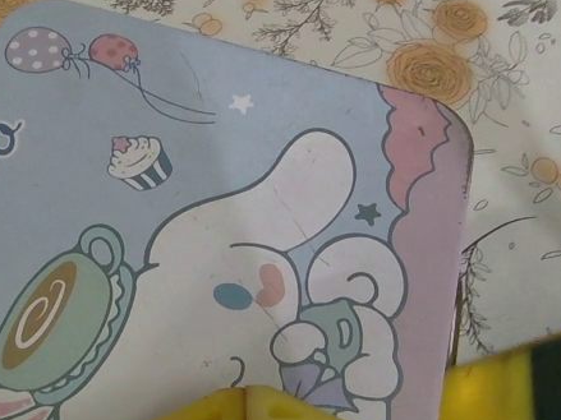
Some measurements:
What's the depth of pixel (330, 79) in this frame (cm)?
12.9 centimetres
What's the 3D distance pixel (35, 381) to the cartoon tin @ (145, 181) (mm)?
48 millimetres
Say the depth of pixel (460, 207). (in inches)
4.7 inches
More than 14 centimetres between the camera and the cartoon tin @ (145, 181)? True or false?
False
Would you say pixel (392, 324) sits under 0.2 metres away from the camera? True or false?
True
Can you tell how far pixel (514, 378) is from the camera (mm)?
109 millimetres
